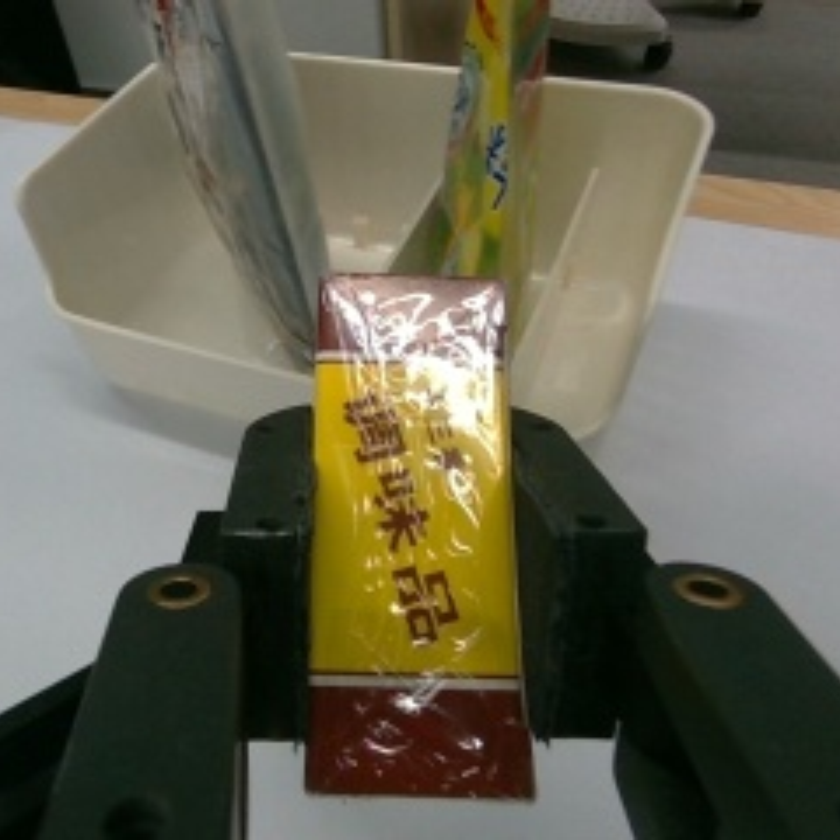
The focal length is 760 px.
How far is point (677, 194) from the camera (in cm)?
25.4
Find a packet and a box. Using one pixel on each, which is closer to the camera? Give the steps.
Packet: pixel (418, 733), depth ≈ 8.3 cm
Box: pixel (155, 306), depth ≈ 36.1 cm
Depths: 8.3 < 36.1
Answer: packet
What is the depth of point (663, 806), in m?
0.07
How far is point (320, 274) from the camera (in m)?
0.24
